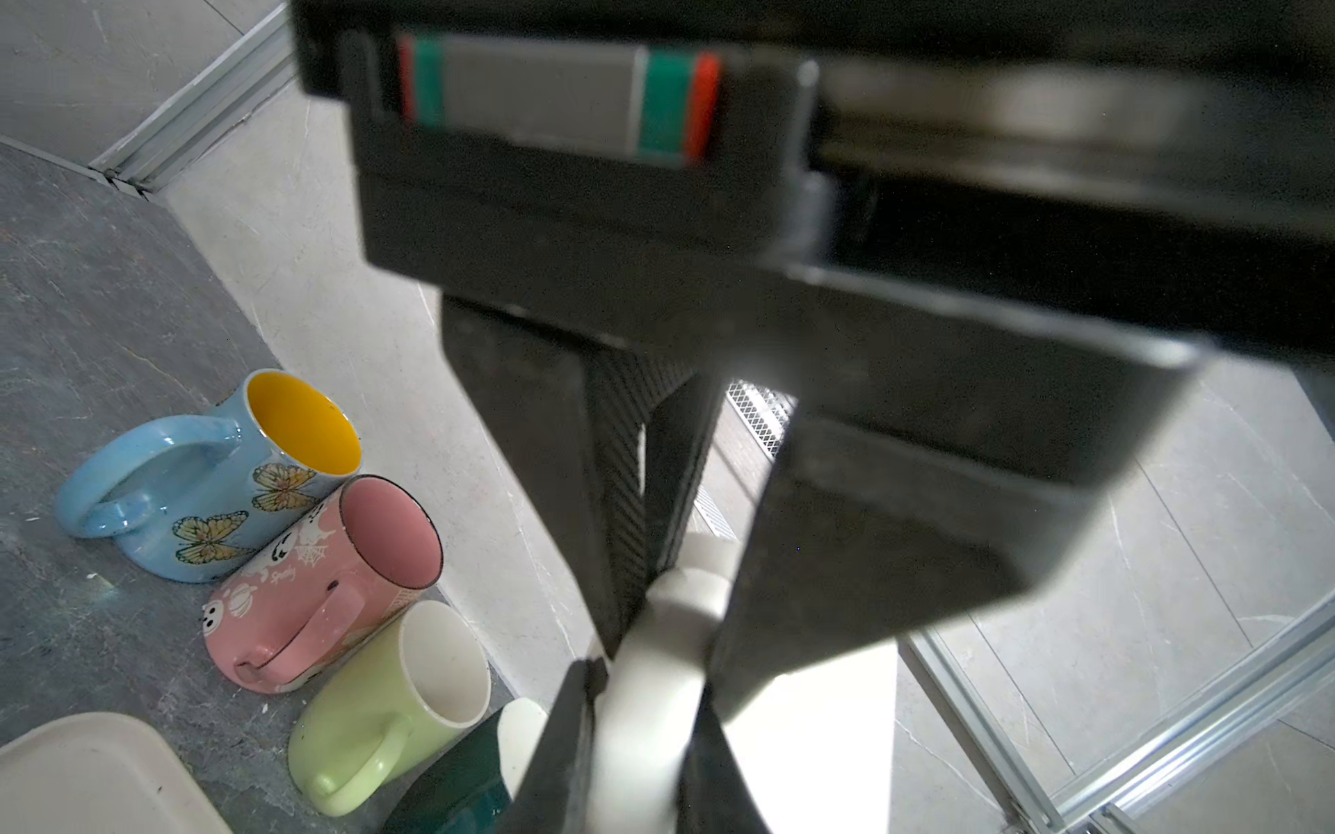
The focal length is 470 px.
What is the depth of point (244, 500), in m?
0.28
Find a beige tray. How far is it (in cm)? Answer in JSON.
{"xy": [90, 774], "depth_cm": 21.4}
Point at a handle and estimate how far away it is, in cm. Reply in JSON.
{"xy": [90, 516], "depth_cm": 24.9}
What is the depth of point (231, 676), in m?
0.28
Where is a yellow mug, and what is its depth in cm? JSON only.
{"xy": [405, 696], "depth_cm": 27.1}
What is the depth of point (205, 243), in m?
0.54
